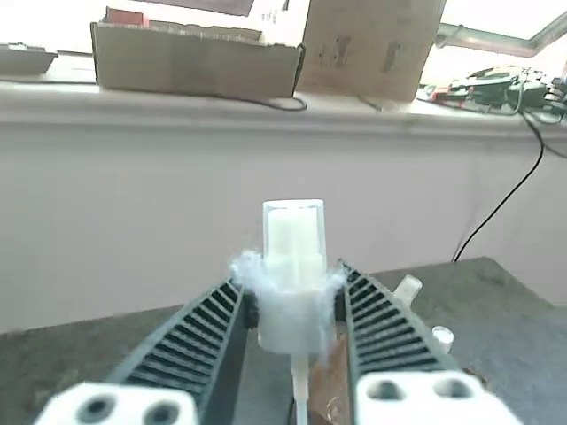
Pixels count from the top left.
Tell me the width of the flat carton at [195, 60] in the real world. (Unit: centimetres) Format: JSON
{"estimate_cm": 5}

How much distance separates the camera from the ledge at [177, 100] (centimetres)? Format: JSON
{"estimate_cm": 36}

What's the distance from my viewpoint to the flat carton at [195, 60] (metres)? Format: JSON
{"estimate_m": 0.35}

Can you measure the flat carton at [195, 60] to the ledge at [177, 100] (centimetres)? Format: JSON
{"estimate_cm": 4}

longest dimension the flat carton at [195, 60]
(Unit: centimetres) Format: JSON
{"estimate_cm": 18}

